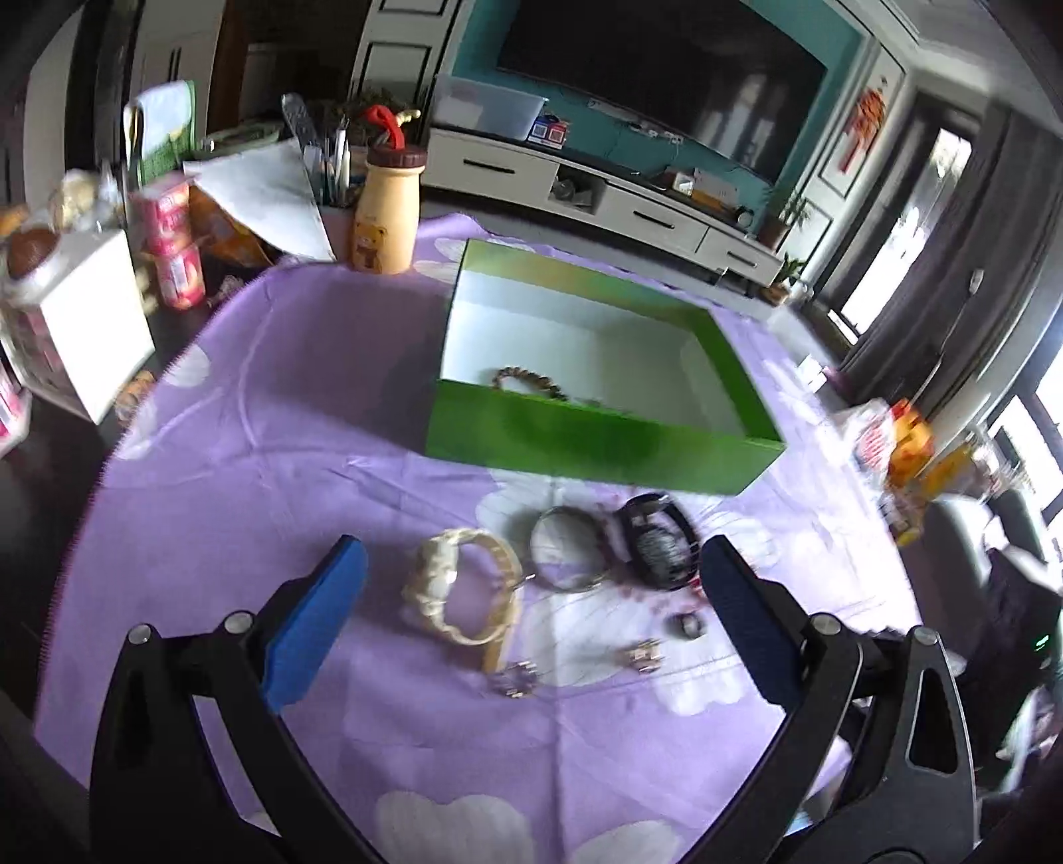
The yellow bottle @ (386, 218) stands 129 mm high.
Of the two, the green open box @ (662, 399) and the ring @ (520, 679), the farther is the green open box.
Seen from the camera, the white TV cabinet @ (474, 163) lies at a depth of 1548 mm.
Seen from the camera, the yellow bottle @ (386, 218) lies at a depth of 360 mm.
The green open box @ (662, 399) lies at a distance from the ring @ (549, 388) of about 126 mm.
